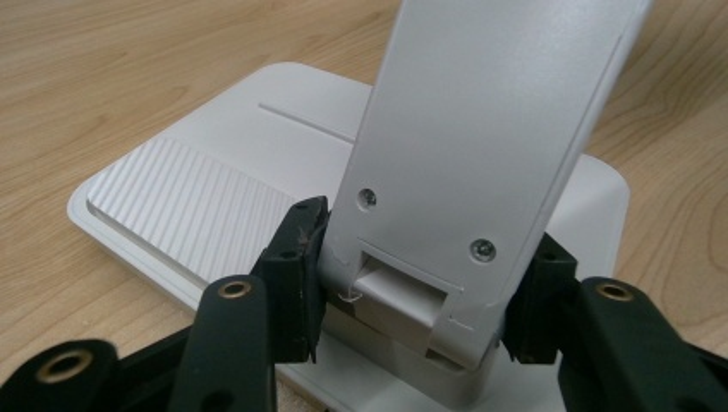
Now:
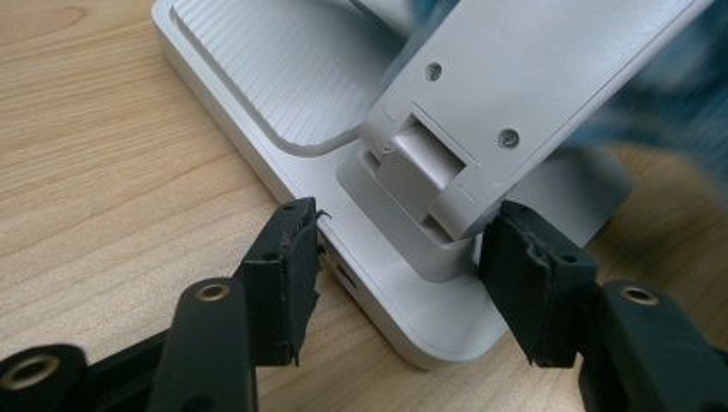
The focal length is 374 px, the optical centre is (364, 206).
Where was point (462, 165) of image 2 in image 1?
moved
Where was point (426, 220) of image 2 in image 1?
on the gripper
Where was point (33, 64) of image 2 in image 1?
[157, 130]
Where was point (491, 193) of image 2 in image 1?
moved
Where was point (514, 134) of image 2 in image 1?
moved
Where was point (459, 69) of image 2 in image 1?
moved
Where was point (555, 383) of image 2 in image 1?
hidden
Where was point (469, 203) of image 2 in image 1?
moved
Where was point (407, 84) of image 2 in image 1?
moved
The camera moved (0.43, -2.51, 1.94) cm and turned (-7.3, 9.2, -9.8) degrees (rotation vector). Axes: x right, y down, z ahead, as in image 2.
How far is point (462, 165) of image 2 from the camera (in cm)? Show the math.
In image 1: it moved, so can't triangulate
Depth by eye ≈ 8.3 cm
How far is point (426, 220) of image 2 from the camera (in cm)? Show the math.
In image 1: it moves with the camera, so can't triangulate
Depth by eye ≈ 9.1 cm
